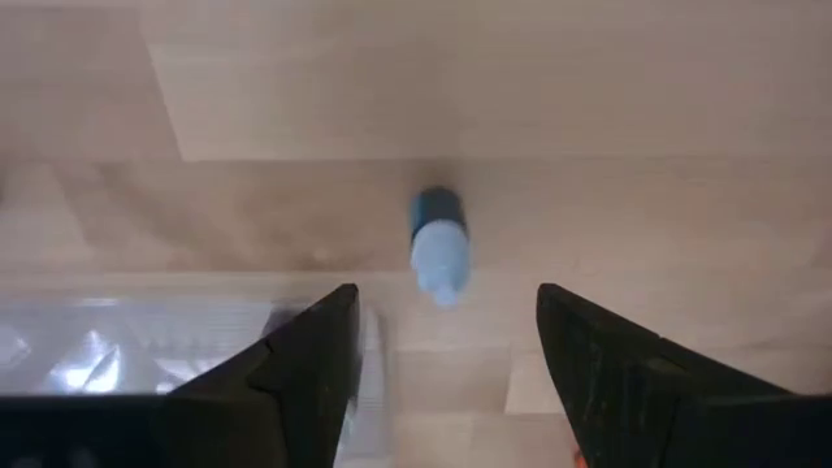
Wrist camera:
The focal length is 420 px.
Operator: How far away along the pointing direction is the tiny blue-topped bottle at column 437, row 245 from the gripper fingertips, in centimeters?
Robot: 2.3 cm.
